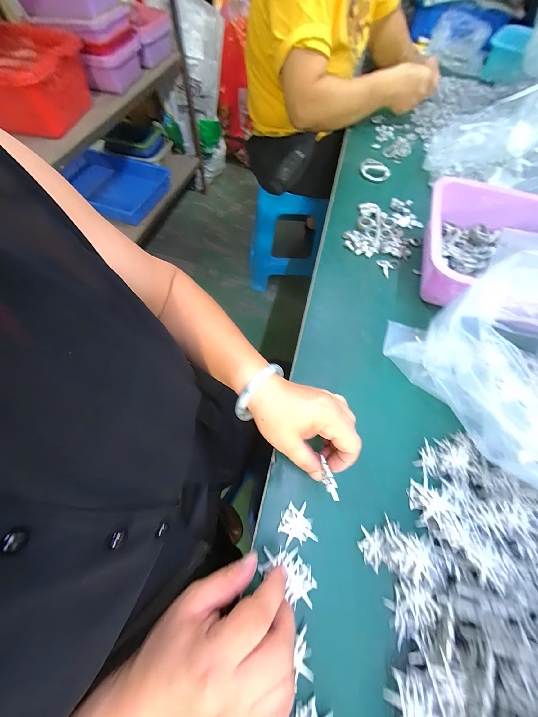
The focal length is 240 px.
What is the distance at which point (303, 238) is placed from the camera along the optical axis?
1.22 m

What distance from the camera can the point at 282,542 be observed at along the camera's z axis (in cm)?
23.7

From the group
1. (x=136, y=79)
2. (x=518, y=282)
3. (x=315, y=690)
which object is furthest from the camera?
(x=136, y=79)

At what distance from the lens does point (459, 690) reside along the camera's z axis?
0.577ft

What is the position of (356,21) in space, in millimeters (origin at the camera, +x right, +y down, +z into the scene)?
(213, -822, 583)

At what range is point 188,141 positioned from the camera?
1.31 m

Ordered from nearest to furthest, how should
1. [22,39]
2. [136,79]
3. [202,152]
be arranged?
[22,39] < [136,79] < [202,152]

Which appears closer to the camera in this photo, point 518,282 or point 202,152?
point 518,282

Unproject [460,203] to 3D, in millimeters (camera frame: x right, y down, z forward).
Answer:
(304, -246, 380)

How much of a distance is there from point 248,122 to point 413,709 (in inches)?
82.89

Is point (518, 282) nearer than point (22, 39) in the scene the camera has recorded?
Yes

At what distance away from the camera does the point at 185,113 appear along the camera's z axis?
1206mm

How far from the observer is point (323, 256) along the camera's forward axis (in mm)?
407

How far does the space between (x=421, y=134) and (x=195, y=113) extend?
3.932 feet

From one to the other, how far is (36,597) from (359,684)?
0.26 metres

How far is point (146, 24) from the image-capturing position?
0.98 m

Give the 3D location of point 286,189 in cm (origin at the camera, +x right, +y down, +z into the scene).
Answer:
(5.7, -55.9, 78.8)

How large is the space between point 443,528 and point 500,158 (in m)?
0.65

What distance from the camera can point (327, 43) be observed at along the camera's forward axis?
1.555 feet

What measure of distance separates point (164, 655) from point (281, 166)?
969mm

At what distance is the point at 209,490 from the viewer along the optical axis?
1.019 feet

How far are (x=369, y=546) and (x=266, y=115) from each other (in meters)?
1.00

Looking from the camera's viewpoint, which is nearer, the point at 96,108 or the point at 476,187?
the point at 476,187
